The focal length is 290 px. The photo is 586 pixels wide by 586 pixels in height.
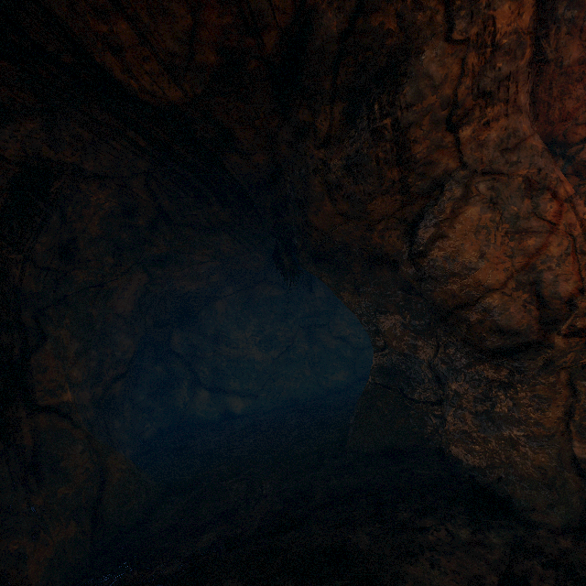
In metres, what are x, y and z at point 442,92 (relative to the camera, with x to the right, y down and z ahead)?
(1.38, -1.84, 2.70)

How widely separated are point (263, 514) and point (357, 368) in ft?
25.1

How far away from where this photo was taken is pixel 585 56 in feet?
10.6

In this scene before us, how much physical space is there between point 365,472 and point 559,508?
2.05 m

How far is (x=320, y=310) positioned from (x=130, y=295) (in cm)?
668

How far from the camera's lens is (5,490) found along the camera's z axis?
3.01 m

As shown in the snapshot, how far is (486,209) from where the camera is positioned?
2949mm

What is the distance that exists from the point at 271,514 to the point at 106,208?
5167mm

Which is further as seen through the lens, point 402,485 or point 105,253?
point 105,253

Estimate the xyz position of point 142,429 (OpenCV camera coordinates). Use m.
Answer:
(-4.47, 4.07, 8.70)

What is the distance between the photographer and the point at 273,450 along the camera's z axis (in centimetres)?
570

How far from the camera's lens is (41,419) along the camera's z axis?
376cm

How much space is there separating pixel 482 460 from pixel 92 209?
20.5 feet

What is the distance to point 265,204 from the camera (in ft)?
19.6

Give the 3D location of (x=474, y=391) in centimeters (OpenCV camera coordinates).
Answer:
(213, 115, 344)

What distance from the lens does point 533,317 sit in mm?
2887

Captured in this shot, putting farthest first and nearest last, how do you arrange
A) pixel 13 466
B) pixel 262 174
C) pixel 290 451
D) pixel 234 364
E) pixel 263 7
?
pixel 234 364 > pixel 290 451 > pixel 262 174 > pixel 13 466 > pixel 263 7

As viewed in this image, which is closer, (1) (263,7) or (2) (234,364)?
(1) (263,7)

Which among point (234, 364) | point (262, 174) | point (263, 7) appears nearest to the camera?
point (263, 7)

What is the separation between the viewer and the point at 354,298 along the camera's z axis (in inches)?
226

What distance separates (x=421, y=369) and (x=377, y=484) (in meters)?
1.89

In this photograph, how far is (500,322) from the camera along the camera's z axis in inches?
115

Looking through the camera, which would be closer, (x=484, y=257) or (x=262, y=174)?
(x=484, y=257)
